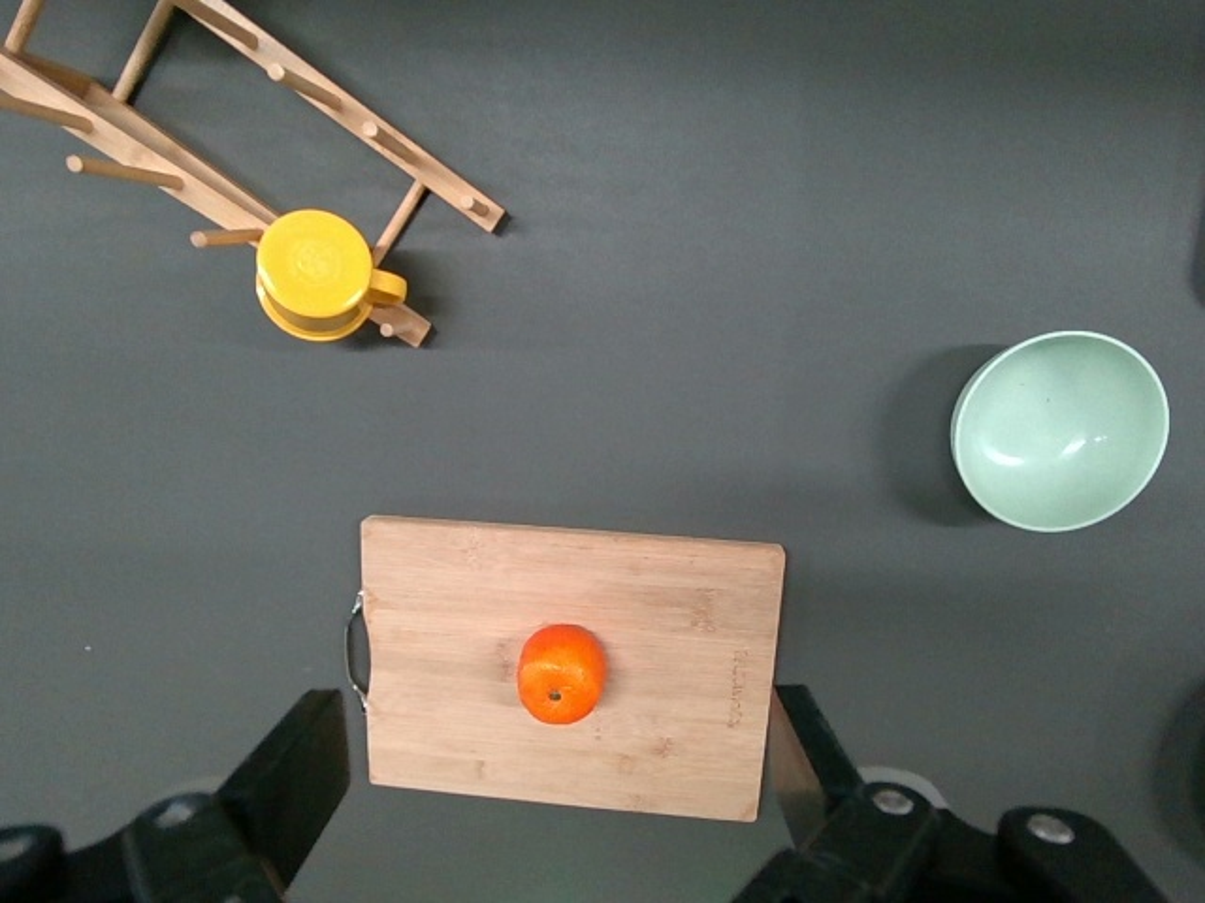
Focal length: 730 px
Am I right that the orange is wider than 10 cm? Yes or no? no
What's the distance between the yellow cup at <321, 283> and the orange at <562, 659>, in centimetres? Round it. 30
Identify whichever of the yellow cup and the pale green bowl lies farther from the camera. pale green bowl
